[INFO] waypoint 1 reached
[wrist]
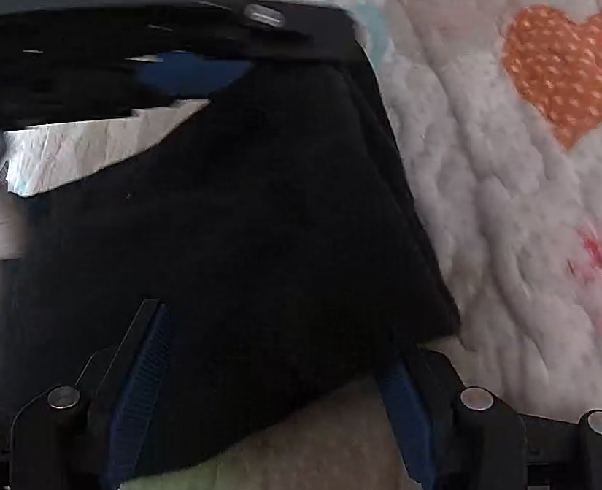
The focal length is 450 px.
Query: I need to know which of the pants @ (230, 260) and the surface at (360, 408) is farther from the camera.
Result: pants @ (230, 260)
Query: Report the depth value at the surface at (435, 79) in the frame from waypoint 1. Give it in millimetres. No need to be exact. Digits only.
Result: 139
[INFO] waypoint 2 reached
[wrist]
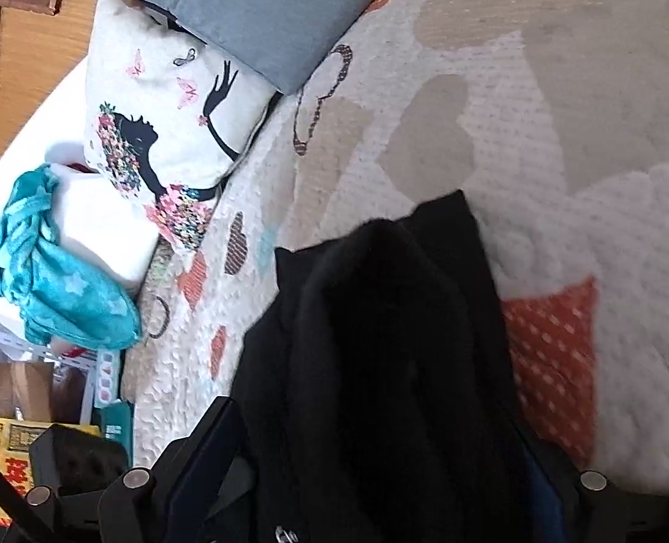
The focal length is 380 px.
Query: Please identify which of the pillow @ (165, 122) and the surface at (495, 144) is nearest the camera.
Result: surface at (495, 144)
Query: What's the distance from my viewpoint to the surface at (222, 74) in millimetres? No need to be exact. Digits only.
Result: 388
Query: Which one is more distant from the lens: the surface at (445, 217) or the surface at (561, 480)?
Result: surface at (445, 217)
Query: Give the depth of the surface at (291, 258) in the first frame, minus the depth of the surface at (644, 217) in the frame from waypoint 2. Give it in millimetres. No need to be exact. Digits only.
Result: 60
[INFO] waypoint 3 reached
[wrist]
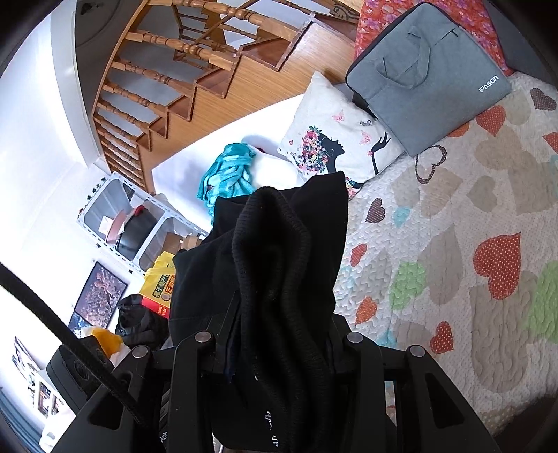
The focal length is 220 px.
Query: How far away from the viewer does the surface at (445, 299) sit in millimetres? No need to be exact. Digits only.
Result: 237
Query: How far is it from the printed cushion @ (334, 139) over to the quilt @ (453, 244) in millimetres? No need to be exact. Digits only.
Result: 442
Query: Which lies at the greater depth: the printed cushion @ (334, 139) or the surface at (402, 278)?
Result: printed cushion @ (334, 139)
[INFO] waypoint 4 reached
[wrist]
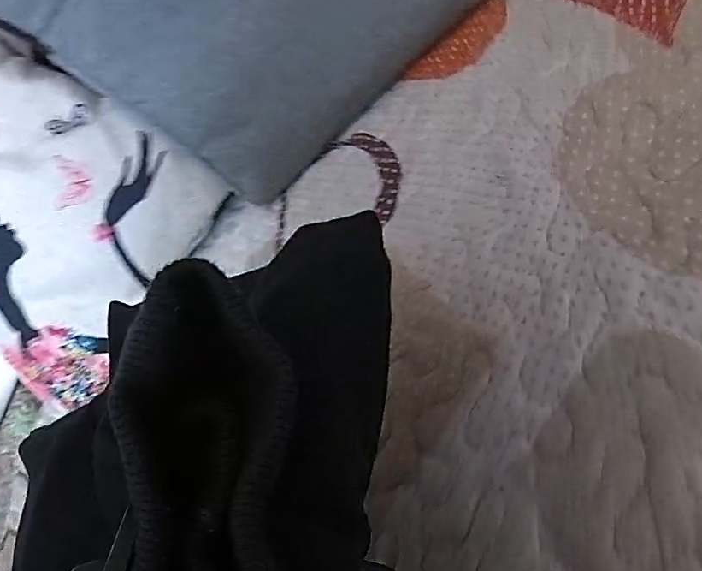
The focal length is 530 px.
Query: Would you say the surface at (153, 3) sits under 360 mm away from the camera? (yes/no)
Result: yes
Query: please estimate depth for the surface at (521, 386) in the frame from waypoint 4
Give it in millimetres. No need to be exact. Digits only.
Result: 158
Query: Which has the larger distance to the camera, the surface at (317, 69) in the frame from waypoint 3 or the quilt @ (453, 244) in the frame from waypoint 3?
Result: surface at (317, 69) in the frame from waypoint 3
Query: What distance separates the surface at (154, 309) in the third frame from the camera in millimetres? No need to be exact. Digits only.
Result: 678
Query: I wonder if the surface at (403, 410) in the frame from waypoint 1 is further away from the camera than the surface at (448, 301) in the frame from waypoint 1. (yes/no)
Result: no
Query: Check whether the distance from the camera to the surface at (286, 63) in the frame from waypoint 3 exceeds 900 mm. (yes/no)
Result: no
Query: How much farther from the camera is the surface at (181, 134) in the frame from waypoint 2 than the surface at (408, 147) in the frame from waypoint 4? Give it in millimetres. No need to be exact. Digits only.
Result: 194
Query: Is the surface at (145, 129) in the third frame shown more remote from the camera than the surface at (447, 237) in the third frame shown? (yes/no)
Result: yes
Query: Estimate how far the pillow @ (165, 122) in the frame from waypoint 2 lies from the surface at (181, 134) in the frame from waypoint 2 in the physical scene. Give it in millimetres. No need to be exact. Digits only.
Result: 30
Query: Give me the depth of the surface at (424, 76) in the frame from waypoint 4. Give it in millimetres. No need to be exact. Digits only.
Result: 251
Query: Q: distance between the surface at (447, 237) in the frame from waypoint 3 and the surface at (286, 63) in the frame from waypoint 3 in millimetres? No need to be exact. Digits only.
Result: 747
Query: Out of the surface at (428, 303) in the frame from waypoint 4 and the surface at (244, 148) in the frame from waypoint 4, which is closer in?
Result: surface at (428, 303) in the frame from waypoint 4
